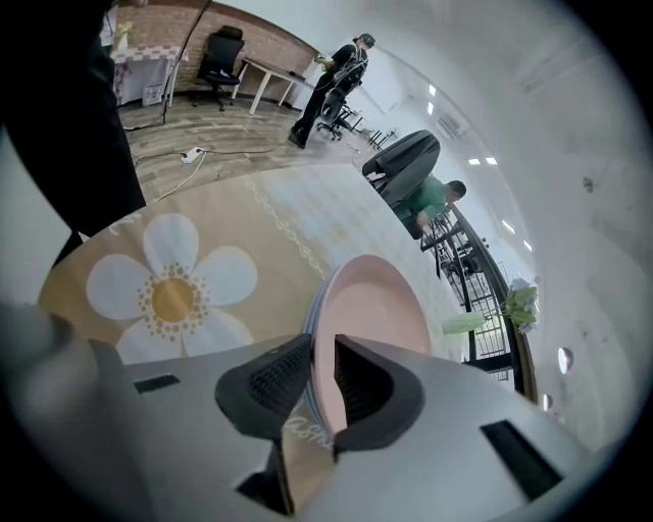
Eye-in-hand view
How far away does the spot at [400, 128] sit from the point where this was shot? Round it.
Answer: The camera is separated from the spot at [400, 128] by 13ft.
Find which of the spot at [354, 150] and the spot at [310, 230] lies farther from the camera.
Answer: Depth comparison of the spot at [354, 150] and the spot at [310, 230]: the farther is the spot at [354, 150].
I'd like the distance from the camera to the spot at [395, 131]. Round it.
Answer: The range from the camera to the spot at [395, 131] is 13ft.
Which of these two is further from the camera: the spot at [456, 164], the spot at [203, 203]?
Answer: Between the spot at [456, 164] and the spot at [203, 203], the greater distance from the camera belongs to the spot at [456, 164].
Based on this photo, what's the distance between the spot at [395, 131] and the spot at [203, 203]? Round it.
Answer: Measured point to point, the spot at [395, 131] and the spot at [203, 203] are 21ft apart.
Report the point-to-point distance between the spot at [287, 202] and the spot at [456, 164]. Round it.
Answer: Measured in 3D, the distance from the spot at [287, 202] to the spot at [456, 164] is 19ft.
